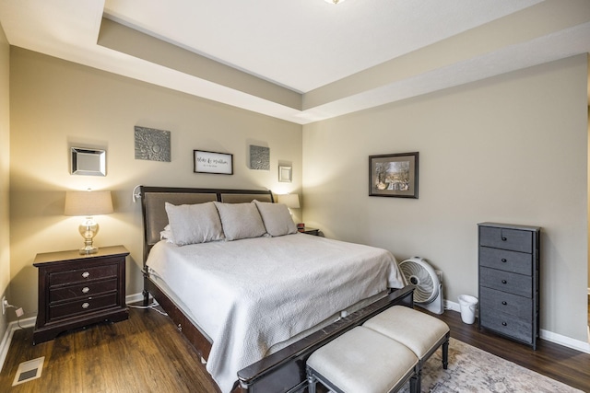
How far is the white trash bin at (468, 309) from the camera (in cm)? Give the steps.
Edge pixels: (468, 294), (468, 324)
Physical size ~ 30.5 cm
Apparent size = 324 - 294 = 30 px
Focal length ~ 260 px
Depth = focal length * physical size / apparent size = 260 * 30.5 / 30 = 264.3 cm
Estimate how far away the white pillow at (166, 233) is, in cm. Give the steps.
Edge pixels: (168, 224), (171, 242)
Physical size ~ 21.3 cm
Apparent size = sqrt((171 - 168)**2 + (242 - 224)**2) = 18 px
Depth = focal length * physical size / apparent size = 260 * 21.3 / 18 = 307.7 cm
